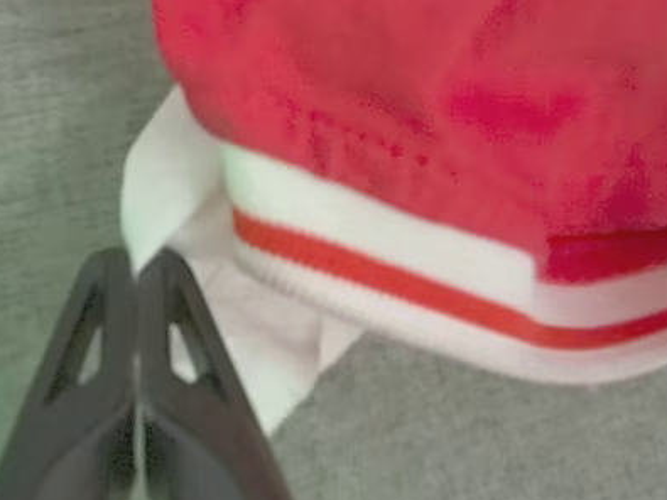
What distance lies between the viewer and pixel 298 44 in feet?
0.264

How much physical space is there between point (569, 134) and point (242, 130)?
0.038 metres

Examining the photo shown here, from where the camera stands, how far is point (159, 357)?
81 millimetres

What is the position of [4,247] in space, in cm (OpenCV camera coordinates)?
(-4.4, 0.0, 10.7)

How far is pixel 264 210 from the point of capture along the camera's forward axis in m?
0.086

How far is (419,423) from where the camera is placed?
0.137m

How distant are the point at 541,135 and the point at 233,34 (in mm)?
36

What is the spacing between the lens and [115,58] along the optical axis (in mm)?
113

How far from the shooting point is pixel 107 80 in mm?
112

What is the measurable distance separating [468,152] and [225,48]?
2.7 centimetres

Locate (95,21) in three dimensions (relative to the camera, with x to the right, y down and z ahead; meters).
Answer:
(-0.033, -0.032, 0.112)

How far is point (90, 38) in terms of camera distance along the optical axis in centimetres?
11.1

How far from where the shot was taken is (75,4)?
0.362 feet

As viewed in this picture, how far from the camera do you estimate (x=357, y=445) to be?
13.2cm

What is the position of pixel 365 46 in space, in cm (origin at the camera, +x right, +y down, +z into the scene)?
(0.3, -2.0, 8.1)
